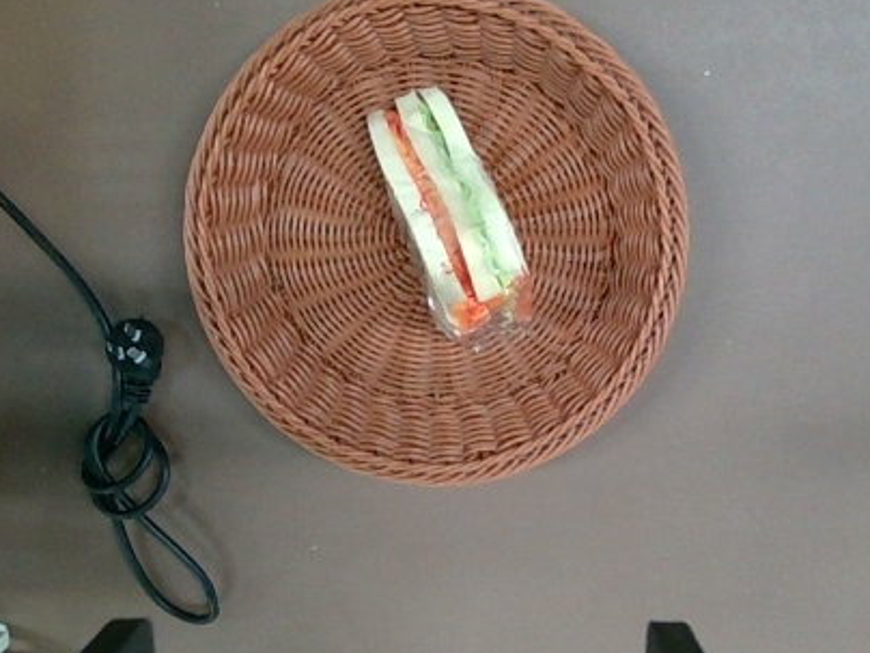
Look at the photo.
Suppose someone pokes the round reddish-brown wicker basket near (272, 270) so it slides right in the picture; does it go away from the centre or toward the centre of the frame? Return JSON. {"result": "toward the centre"}
Of the two sideways gaps around the round reddish-brown wicker basket near (272, 270), is the gap to the left border the larger one? Return JSON. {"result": "no"}
